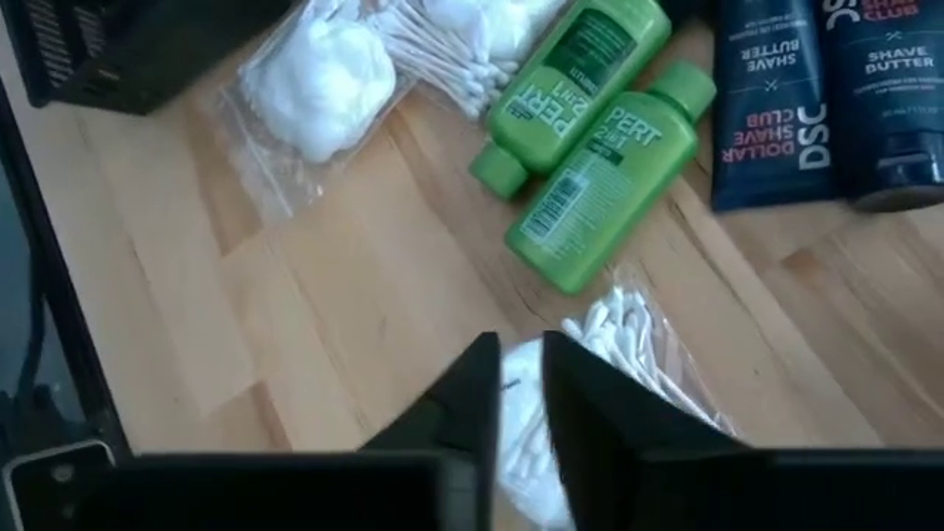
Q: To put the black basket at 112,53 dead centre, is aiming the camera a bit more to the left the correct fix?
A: Yes
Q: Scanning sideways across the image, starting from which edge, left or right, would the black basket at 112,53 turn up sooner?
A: Left
